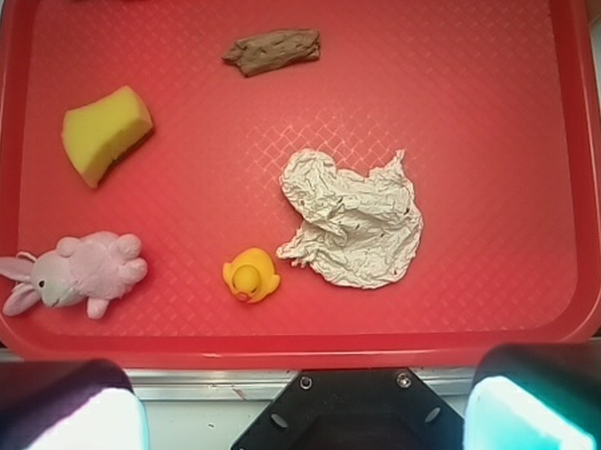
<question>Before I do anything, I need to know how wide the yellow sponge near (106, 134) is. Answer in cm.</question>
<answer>Approx. 3.9 cm</answer>
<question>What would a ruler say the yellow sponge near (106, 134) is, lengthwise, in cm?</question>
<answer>Approx. 5.9 cm</answer>
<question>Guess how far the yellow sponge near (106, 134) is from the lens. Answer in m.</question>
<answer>Approx. 0.270 m</answer>
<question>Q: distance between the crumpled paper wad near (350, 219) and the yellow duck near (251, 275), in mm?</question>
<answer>Approx. 69 mm</answer>
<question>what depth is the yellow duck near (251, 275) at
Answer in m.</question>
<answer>Approx. 0.270 m</answer>
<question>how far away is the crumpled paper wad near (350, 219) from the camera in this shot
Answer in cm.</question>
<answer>Approx. 26.5 cm</answer>
